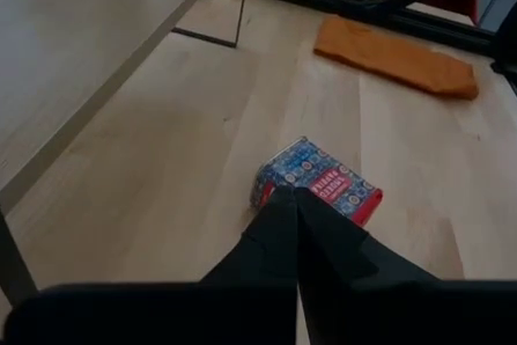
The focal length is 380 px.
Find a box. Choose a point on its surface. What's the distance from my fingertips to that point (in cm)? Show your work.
Where the fingertips would meet: at (296, 205), depth ≈ 11.0 cm
Box: at (301, 167), depth ≈ 29.3 cm
Ahead = object depth - fingertip depth = 29.3 - 11.0 = 18.3 cm
Right of the fingertips ≈ 2.1 cm
Down from the fingertips ≈ 0.2 cm
Distance = sqrt(ahead^2 + right^2 + down^2) = sqrt(18.3^2 + 2.1^2 + 0.2^2) = 18.4 cm
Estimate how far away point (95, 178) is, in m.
0.302
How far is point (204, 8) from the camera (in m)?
0.562
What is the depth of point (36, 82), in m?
0.156
